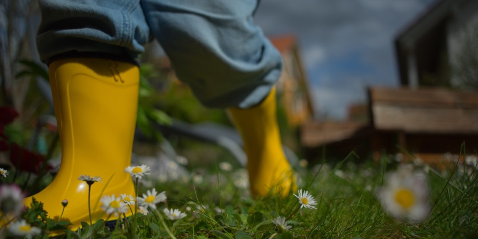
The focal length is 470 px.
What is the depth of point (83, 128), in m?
0.538
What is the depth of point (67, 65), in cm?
54.0
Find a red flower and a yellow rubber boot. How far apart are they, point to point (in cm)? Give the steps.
Red flower: pixel (27, 160), depth ≈ 61.1 cm
Yellow rubber boot: pixel (90, 134), depth ≈ 54.0 cm
Difference in the image plane ≈ 11.1 cm
Depth difference = 61.1 − 54.0 = 7.1 cm
Total distance = √(difference in the image plane² + depth difference²) = √(11.1² + 7.1²) = 13.2 cm
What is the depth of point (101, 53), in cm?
56.0
